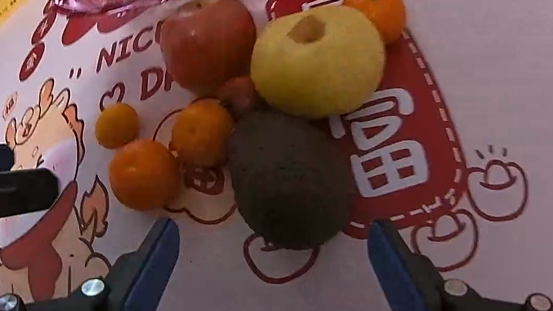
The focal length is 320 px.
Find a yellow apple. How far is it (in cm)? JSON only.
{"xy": [317, 64], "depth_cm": 14.8}
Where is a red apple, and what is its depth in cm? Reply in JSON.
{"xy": [206, 46], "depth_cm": 18.6}
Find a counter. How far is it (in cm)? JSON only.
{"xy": [509, 48], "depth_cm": 18.2}
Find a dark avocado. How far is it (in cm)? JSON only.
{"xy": [290, 177], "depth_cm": 13.3}
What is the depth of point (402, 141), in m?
0.179
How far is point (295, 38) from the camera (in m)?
0.157
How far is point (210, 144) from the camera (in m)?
0.180
